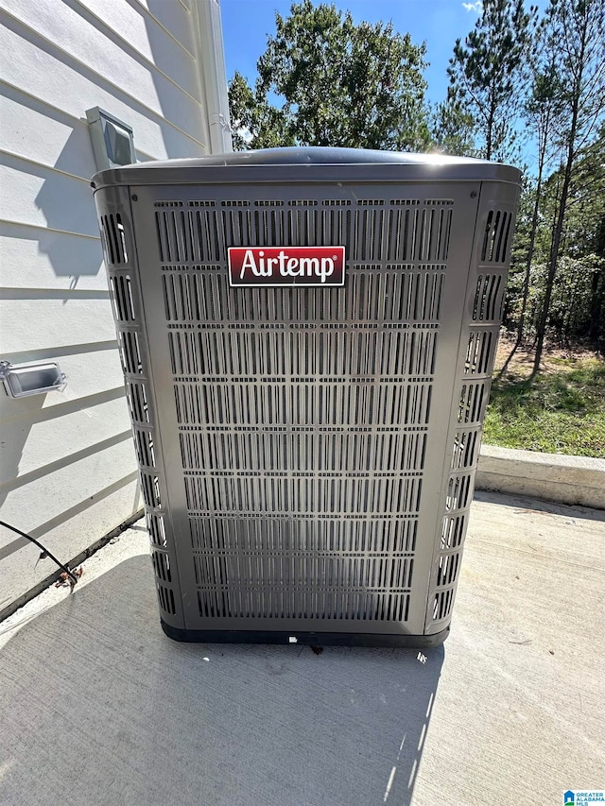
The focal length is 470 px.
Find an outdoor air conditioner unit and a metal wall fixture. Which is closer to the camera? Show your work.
Outdoor air conditioner unit: at (309, 383), depth ≈ 87.6 cm
Metal wall fixture: at (110, 140), depth ≈ 130.2 cm
Comparison: 87.6 < 130.2
Closer to the camera: outdoor air conditioner unit
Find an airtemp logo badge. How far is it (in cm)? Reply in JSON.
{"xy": [285, 265], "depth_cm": 81.5}
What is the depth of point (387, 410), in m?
0.889
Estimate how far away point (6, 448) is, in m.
1.121
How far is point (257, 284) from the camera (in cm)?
82.4
